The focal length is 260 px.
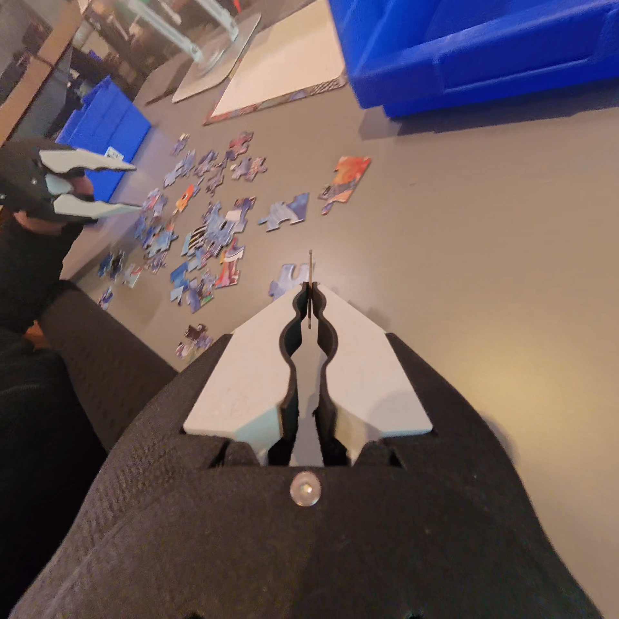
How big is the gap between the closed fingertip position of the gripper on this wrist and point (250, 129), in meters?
0.329

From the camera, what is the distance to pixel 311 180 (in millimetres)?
261

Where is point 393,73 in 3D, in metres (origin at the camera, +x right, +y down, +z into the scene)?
(0.058, -0.164, 0.180)

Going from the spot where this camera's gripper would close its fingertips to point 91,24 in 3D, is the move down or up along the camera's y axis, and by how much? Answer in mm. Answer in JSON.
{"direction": "up", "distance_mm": 943}

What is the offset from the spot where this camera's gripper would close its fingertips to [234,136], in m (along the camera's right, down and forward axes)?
(-0.111, -0.240, 0.230)

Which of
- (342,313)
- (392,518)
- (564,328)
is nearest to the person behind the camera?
(392,518)

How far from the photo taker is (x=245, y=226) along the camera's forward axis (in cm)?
29.3

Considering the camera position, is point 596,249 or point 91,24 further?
point 91,24

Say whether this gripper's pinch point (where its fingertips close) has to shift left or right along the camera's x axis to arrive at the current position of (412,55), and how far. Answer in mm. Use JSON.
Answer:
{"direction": "right", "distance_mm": 67}

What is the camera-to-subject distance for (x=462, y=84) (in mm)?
169

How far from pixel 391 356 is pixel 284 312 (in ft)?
0.147

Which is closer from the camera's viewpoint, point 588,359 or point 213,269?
point 588,359

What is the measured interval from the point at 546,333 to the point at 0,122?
1.145 metres

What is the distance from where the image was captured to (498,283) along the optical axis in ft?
0.482

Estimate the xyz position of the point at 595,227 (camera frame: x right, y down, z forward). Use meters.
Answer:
(0.147, -0.042, 0.133)

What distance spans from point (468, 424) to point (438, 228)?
0.483 feet

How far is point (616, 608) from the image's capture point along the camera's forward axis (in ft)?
0.306

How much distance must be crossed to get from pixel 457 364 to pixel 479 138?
16.0cm

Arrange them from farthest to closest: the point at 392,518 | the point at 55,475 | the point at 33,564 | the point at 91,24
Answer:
the point at 91,24, the point at 55,475, the point at 33,564, the point at 392,518

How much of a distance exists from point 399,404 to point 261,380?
39mm

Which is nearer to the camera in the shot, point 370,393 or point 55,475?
point 370,393

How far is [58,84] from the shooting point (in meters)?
0.728

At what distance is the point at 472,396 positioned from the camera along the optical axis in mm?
136

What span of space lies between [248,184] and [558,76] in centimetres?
27.9

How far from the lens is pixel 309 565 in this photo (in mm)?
40

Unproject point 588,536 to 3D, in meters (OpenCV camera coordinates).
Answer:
(0.110, 0.089, 0.102)

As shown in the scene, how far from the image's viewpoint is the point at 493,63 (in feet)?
0.501
